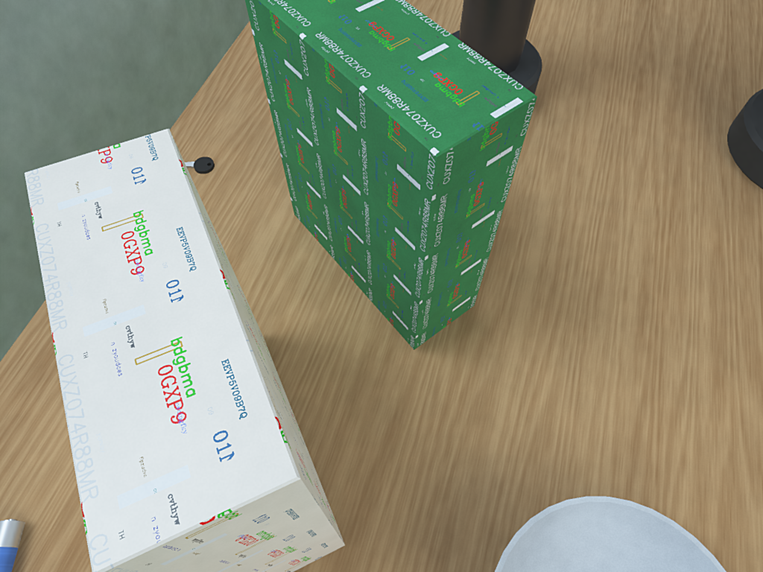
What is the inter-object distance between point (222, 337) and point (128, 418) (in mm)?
37

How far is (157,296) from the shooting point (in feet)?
0.613

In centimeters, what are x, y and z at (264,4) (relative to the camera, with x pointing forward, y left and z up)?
(28.4, 6.2, 15.0)

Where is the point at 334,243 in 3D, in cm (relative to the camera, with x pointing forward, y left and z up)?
(41.9, 3.7, 3.3)

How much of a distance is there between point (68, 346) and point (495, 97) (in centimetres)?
20.1

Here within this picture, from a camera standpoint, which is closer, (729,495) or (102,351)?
(102,351)

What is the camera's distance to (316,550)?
0.970ft

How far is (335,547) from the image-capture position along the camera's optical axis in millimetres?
323

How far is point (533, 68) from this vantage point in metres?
0.513

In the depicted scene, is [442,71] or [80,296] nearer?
[80,296]

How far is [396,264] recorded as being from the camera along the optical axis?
0.334 meters

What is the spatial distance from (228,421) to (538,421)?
0.876ft

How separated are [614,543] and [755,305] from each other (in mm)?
229

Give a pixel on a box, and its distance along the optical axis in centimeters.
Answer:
(392, 148), 25.6 centimeters

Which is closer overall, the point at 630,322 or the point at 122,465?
the point at 122,465

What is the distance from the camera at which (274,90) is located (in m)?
0.341

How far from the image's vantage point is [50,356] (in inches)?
15.77

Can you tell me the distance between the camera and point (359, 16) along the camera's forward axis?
0.278 metres
